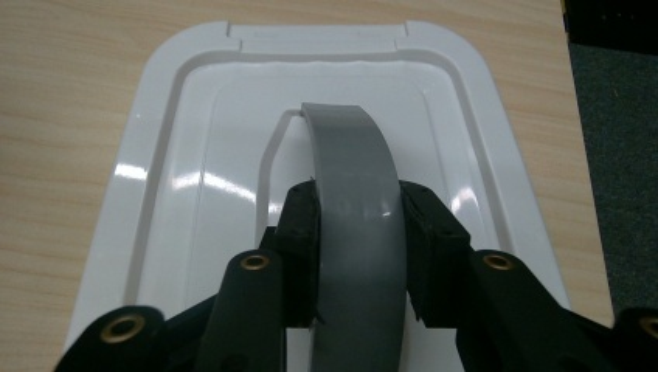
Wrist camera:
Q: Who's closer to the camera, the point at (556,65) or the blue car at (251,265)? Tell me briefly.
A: This photo doesn't show any blue car.
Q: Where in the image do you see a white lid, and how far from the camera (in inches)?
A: (193,155), 6 inches
